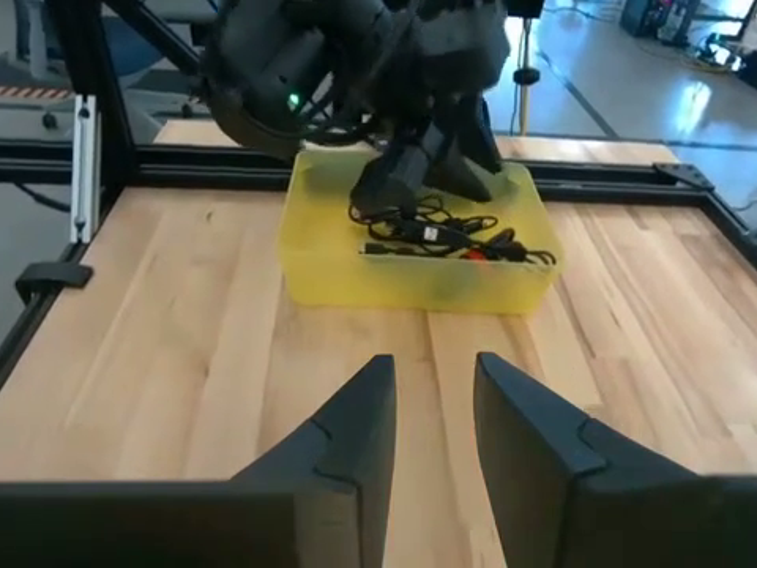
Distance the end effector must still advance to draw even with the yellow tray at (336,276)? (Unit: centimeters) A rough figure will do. 32 centimeters
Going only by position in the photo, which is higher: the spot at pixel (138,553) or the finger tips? the finger tips
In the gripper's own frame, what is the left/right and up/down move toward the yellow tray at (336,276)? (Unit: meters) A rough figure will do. left 0.06 meters and down 0.09 meters
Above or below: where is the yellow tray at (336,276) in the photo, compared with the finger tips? above
